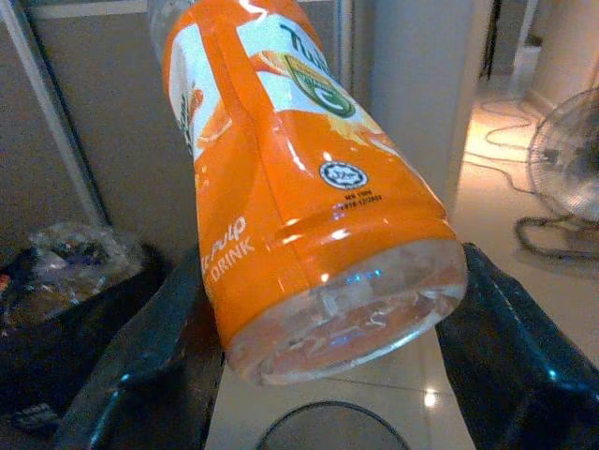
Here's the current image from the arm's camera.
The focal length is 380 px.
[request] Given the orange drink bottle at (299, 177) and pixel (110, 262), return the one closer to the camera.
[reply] the orange drink bottle at (299, 177)
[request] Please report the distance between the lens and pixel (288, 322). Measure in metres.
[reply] 0.061 m
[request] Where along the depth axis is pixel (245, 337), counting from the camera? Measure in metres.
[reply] 0.063 m
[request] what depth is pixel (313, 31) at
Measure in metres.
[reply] 0.117 m
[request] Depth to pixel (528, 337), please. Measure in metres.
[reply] 0.062 m
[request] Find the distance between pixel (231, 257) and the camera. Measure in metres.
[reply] 0.065 m
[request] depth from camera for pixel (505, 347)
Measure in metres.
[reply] 0.065 m
